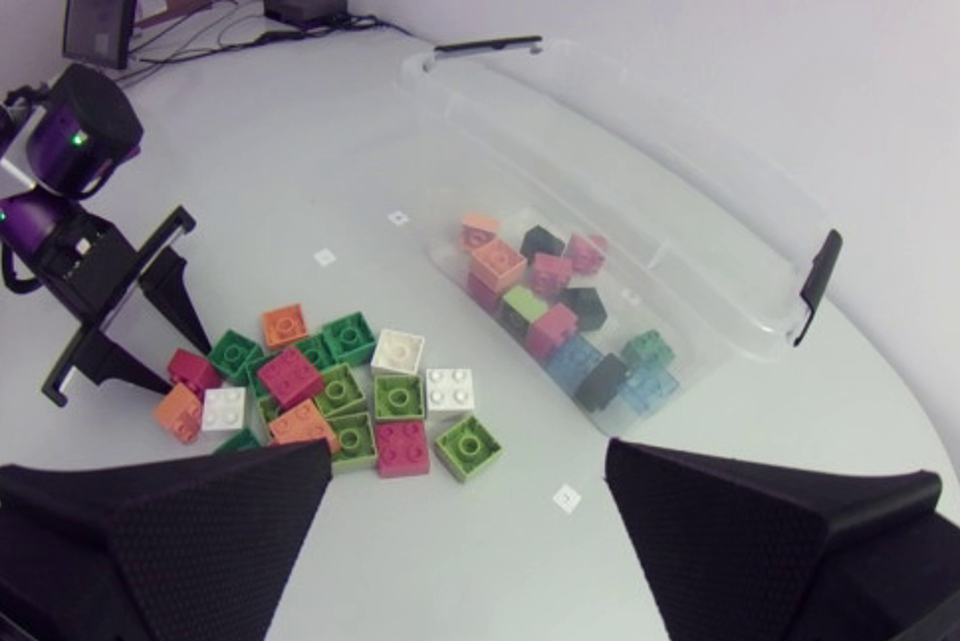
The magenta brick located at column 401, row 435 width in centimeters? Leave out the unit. 3.1
